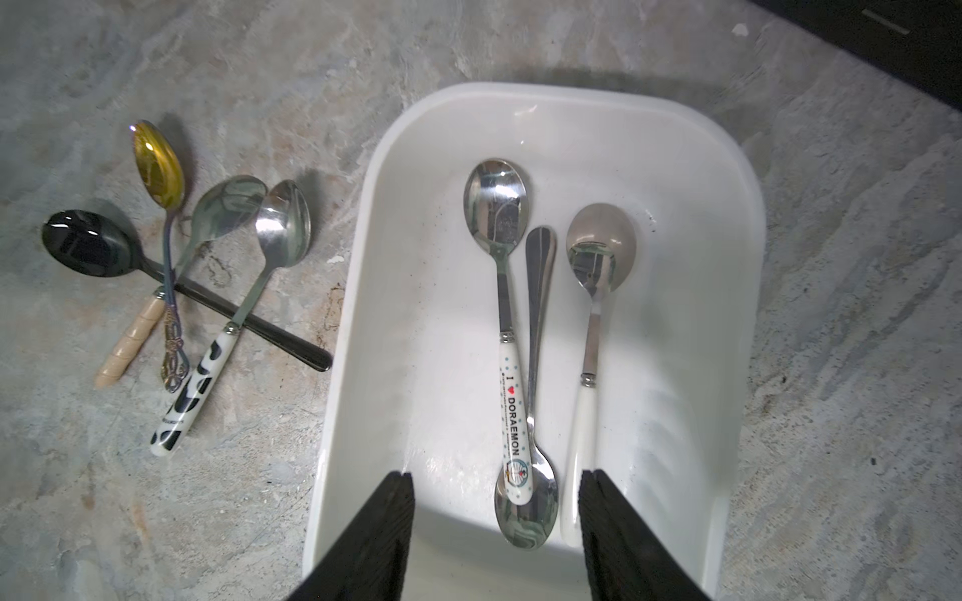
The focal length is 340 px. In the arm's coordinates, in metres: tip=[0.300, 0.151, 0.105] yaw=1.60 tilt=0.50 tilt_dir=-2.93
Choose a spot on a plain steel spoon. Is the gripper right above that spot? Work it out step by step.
Plain steel spoon: at (539, 312)
Spot straight below the gripper: (506, 397)
Error right in the image ≈ 0.019 m
Error up in the image ≈ 0.045 m
Image right, in the arm's axes = (cos(yaw), sin(yaw)) = (cos(1.60), sin(1.60)) = (-0.029, 1.000)
Image up, in the arm's axes = (-sin(yaw), cos(yaw)) = (-1.000, -0.029)
Move = error right × image right + error up × image up = 0.019 × (-0.029, 1.000) + 0.045 × (-1.000, -0.029) = (-0.046, 0.018) m
Target = tip + move = (0.300, 0.151) + (-0.046, 0.018) = (0.254, 0.169) m
Length of the move = √((-0.046)² + 0.018²) = 0.049 m
Lined up (within 0.02 m)? 0.049 ≥ 0.02, so no
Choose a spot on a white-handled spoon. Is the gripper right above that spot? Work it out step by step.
White-handled spoon: at (590, 364)
Spot straight below the gripper: (506, 397)
Error right in the image ≈ 0.047 m
Error up in the image ≈ 0.018 m
Image right, in the arm's axes = (cos(yaw), sin(yaw)) = (cos(1.60), sin(1.60)) = (-0.029, 1.000)
Image up, in the arm's axes = (-sin(yaw), cos(yaw)) = (-1.000, -0.029)
Move = error right × image right + error up × image up = 0.047 × (-0.029, 1.000) + 0.018 × (-1.000, -0.029) = (-0.019, 0.046) m
Target = tip + move = (0.300, 0.151) + (-0.019, 0.046) = (0.281, 0.197) m
Length of the move = √((-0.019)² + 0.046²) = 0.050 m
Lined up (within 0.02 m)? 0.050 ≥ 0.02, so no
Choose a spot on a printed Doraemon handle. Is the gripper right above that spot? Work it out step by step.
Printed Doraemon handle: at (509, 374)
Spot straight below the gripper: (506, 397)
Error right in the image ≈ 0.001 m
Error up in the image ≈ 0.012 m
Image right, in the arm's axes = (cos(yaw), sin(yaw)) = (cos(1.60), sin(1.60)) = (-0.029, 1.000)
Image up, in the arm's axes = (-sin(yaw), cos(yaw)) = (-1.000, -0.029)
Move = error right × image right + error up × image up = 0.001 × (-0.029, 1.000) + 0.012 × (-1.000, -0.029) = (-0.012, 0.001) m
Target = tip + move = (0.300, 0.151) + (-0.012, 0.001) = (0.288, 0.152) m
Length of the move = √((-0.012)² + 0.001²) = 0.012 m
Lined up (within 0.02 m)? 0.012 < 0.02, so yes
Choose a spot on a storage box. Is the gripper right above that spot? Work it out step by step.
Storage box: at (396, 312)
Spot straight below the gripper: (506, 397)
Error right in the image ≈ -0.062 m
Error up in the image ≈ 0.045 m
Image right, in the arm's axes = (cos(yaw), sin(yaw)) = (cos(1.60), sin(1.60)) = (-0.029, 1.000)
Image up, in the arm's axes = (-sin(yaw), cos(yaw)) = (-1.000, -0.029)
Move = error right × image right + error up × image up = -0.062 × (-0.029, 1.000) + 0.045 × (-1.000, -0.029) = (-0.043, -0.063) m
Target = tip + move = (0.300, 0.151) + (-0.043, -0.063) = (0.257, 0.088) m
Length of the move = √((-0.043)² + (-0.063)²) = 0.076 m
Lined up (within 0.02 m)? 0.076 ≥ 0.02, so no
